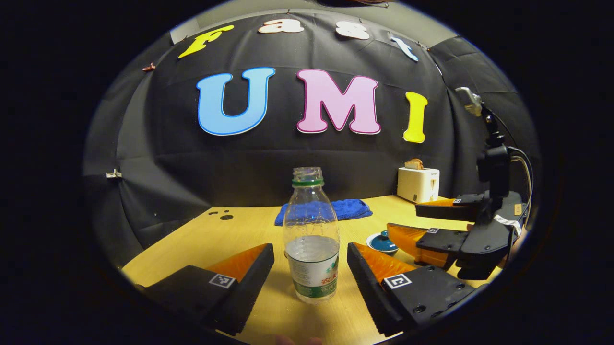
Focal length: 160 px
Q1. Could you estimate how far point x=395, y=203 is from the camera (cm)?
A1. 59.2

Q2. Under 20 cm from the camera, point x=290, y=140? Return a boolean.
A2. false

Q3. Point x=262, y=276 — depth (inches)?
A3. 3.9

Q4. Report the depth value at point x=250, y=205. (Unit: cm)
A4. 61.1

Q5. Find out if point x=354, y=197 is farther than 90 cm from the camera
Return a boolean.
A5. false

